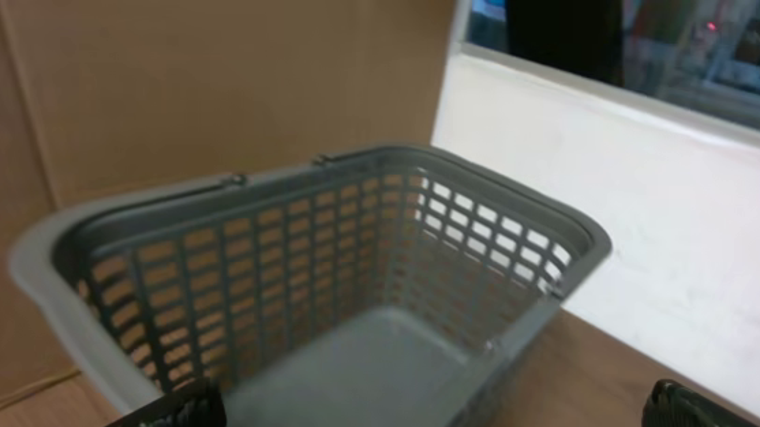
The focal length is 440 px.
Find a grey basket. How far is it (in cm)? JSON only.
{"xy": [348, 284], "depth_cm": 59.4}
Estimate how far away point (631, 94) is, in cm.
65.7
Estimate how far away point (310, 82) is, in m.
0.59
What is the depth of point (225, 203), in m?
0.39
